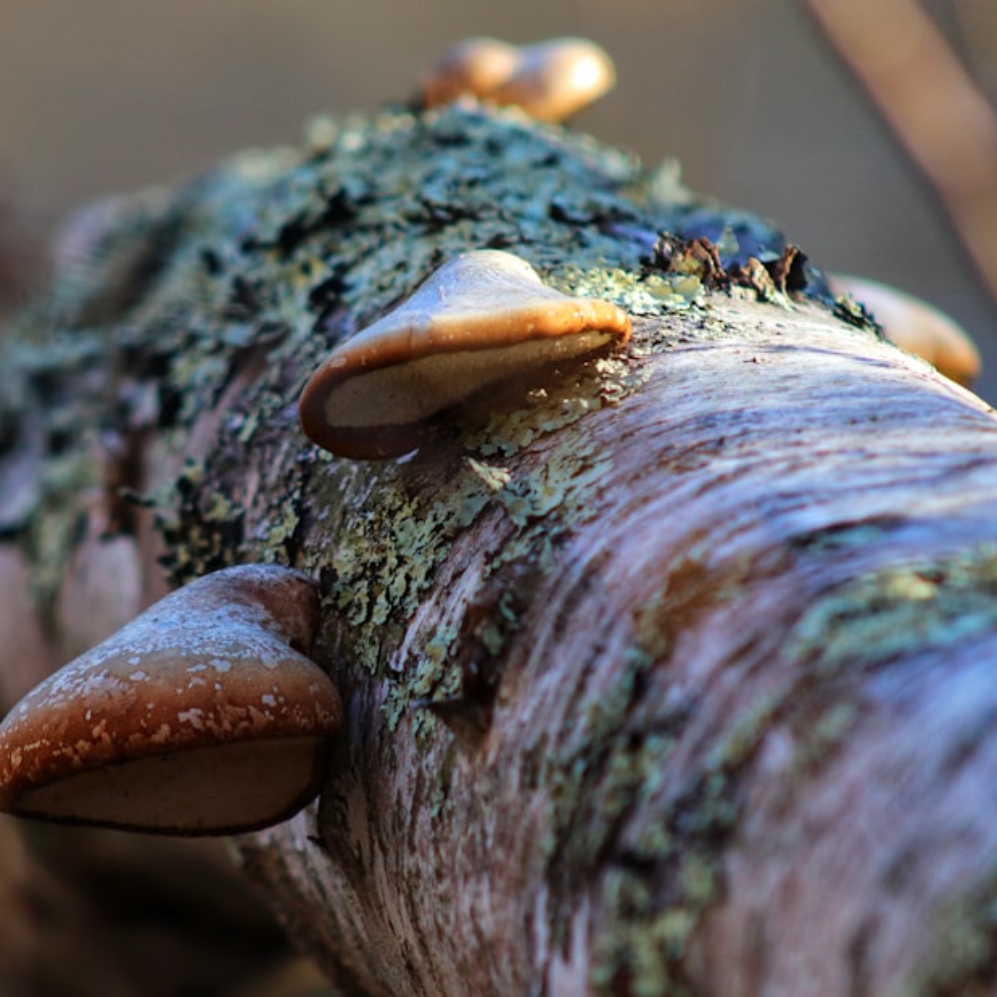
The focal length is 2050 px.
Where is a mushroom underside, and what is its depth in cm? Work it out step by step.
Position in the image: (187, 790)
Endpoints: (10, 809), (319, 773)
Span in pixels = sqrt((319 - 10)**2 + (809 - 773)**2) = 311 px
True span ~ 5.2 cm
Depth = focal length * true span / span in pixels = 2050 * 5.2 / 311 = 34.3 cm
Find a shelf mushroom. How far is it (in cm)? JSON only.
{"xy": [181, 715], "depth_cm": 32.6}
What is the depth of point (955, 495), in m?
0.296
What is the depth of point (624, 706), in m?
0.298
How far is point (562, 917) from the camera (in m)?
0.300
